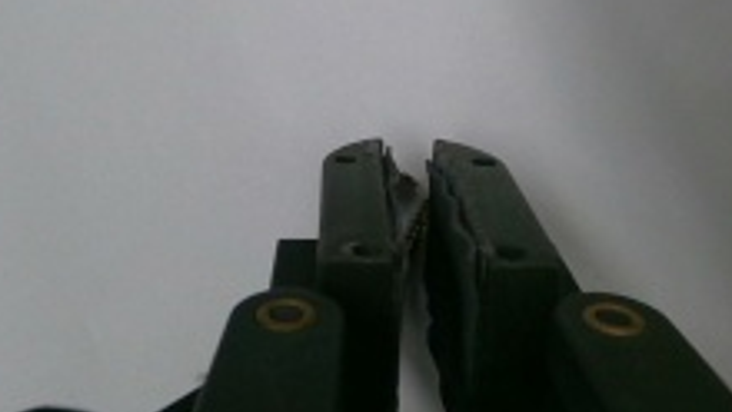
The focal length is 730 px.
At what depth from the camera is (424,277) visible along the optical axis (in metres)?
0.09

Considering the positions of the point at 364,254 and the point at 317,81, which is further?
the point at 317,81

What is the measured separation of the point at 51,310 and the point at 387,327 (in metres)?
0.07

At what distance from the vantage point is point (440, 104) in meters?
0.12

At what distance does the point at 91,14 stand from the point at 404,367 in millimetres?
86

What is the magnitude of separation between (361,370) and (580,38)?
0.07 m

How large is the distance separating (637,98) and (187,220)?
0.245ft

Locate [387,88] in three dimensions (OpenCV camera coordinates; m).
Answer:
(0.003, -0.020, 0.119)

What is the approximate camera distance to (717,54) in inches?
4.48

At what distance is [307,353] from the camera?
62 millimetres

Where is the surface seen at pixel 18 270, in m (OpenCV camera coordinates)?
(-0.059, 0.011, 0.121)

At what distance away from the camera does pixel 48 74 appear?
0.418 feet

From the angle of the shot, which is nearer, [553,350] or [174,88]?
[553,350]

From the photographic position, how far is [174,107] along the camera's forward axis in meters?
0.12

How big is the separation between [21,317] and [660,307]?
10.1cm

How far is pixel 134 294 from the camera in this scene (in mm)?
118

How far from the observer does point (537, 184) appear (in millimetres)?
113

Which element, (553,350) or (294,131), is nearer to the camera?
(553,350)

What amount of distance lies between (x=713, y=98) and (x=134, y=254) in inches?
3.75

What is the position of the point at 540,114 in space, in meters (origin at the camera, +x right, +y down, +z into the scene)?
(0.028, -0.015, 0.115)

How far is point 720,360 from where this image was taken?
10.6cm
